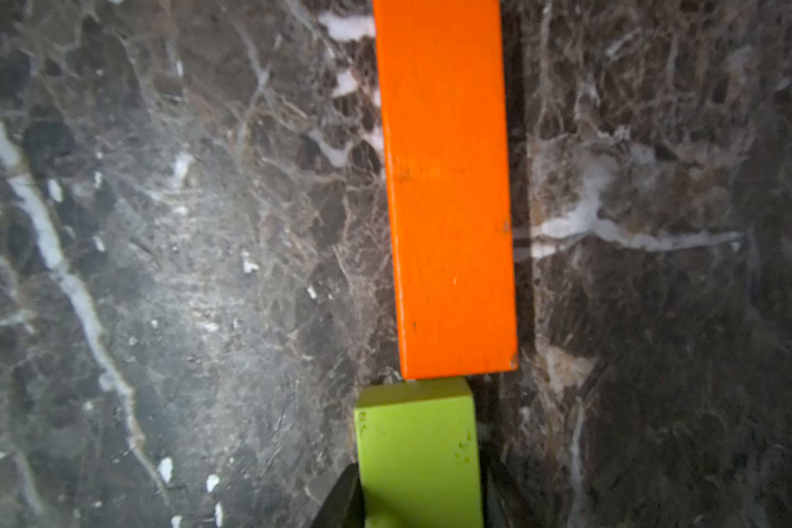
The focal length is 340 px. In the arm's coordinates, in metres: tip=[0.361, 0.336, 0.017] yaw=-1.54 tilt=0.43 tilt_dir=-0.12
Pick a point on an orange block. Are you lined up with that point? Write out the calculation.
Orange block: pixel (436, 17)
Going straight down, the gripper lands at: (422, 477)
Offset right in the picture: about 0.001 m
Offset up in the picture: about 0.108 m
Picture right, in the arm's axes = (cos(yaw), sin(yaw)) = (cos(-1.54), sin(-1.54)) = (0.031, -1.000)
Picture up, in the arm's axes = (-sin(yaw), cos(yaw)) = (1.000, 0.031)
Move = offset right * picture right + offset up * picture up = 0.001 * (0.031, -1.000) + 0.108 * (1.000, 0.031) = (0.108, 0.002) m
New position = tip + move = (0.361, 0.336) + (0.108, 0.002) = (0.469, 0.338) m
Length of the move = sqrt(0.108^2 + 0.002^2) = 0.108 m
Lined up (within 0.02 m)? 0.108 >= 0.02, so no
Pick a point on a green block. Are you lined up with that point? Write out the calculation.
Green block: pixel (416, 435)
Going straight down, the gripper lands at: (422, 477)
Offset right in the picture: about -0.002 m
Offset up in the picture: about 0.017 m
Picture right, in the arm's axes = (cos(yaw), sin(yaw)) = (cos(-1.54), sin(-1.54)) = (0.031, -1.000)
Picture up, in the arm's axes = (-sin(yaw), cos(yaw)) = (1.000, 0.031)
Move = offset right * picture right + offset up * picture up = -0.002 * (0.031, -1.000) + 0.017 * (1.000, 0.031) = (0.017, 0.003) m
New position = tip + move = (0.361, 0.336) + (0.017, 0.003) = (0.378, 0.339) m
Length of the move = sqrt(0.017^2 + 0.003^2) = 0.017 m
Lined up (within 0.02 m)? 0.017 < 0.02, so yes
